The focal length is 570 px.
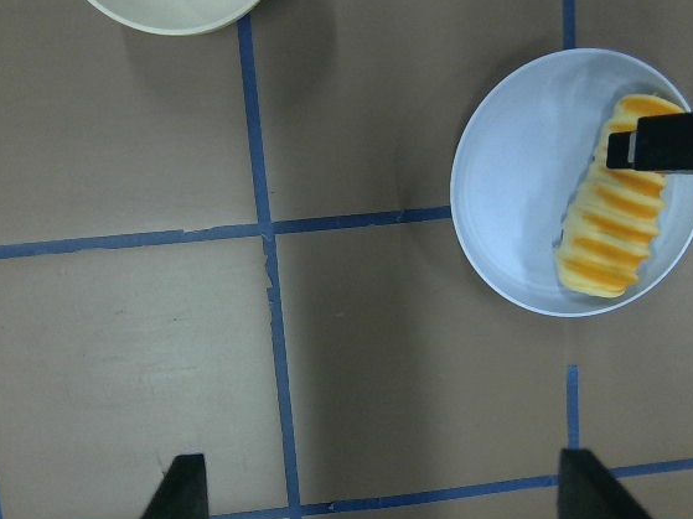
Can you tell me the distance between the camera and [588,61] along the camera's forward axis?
424 mm

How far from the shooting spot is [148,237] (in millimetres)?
435

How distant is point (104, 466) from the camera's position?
18.12 inches

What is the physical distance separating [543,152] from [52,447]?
0.452 metres

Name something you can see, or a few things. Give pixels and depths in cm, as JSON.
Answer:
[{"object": "plate", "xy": [518, 193], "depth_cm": 45.3}]

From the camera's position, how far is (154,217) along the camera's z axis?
43.3cm

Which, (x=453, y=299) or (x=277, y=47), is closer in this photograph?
(x=277, y=47)

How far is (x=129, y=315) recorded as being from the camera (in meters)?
0.443

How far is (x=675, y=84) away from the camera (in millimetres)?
456

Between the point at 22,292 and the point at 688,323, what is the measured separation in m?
0.538

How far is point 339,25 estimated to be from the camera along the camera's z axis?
0.423 m

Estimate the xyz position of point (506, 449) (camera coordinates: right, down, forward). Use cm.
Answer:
(13.5, 16.1, 49.1)

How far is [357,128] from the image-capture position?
1.432ft

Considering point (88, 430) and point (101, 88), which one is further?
point (88, 430)

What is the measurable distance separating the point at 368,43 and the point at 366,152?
0.080m

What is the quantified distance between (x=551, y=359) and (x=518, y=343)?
0.032m

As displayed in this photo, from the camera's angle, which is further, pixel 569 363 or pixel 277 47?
pixel 569 363

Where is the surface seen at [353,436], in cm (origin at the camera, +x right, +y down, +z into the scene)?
(0.6, 14.7, 47.6)
